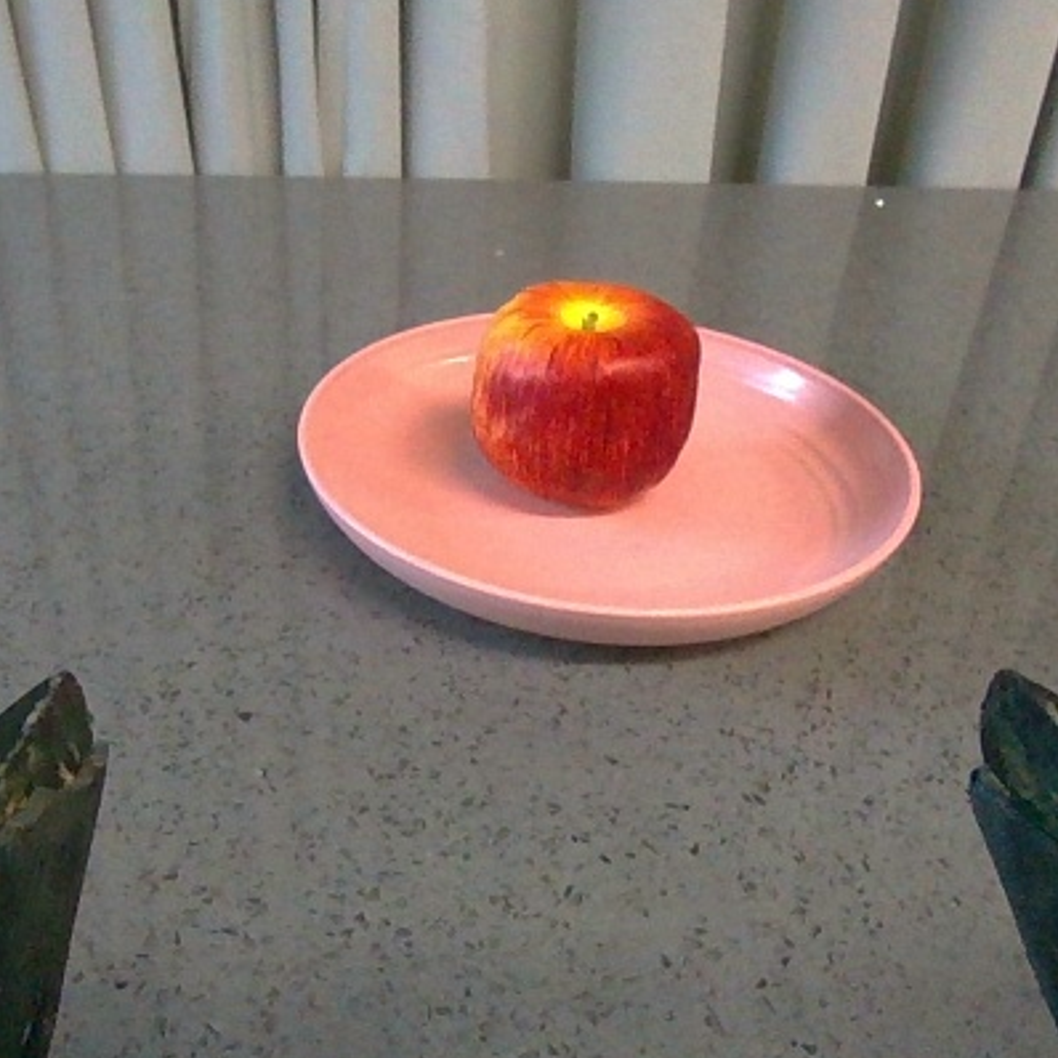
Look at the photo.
How wide does the apple measure? Round it.
about 7 centimeters
What is the distance between the camera and the plate? Round it.
about 34 centimeters
Distance of the apple from the lens? Round it.
about 31 centimeters
